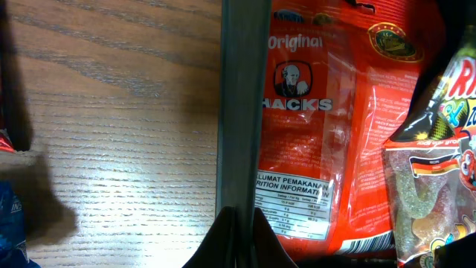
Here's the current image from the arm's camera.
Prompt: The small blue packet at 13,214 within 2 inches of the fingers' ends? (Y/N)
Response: N

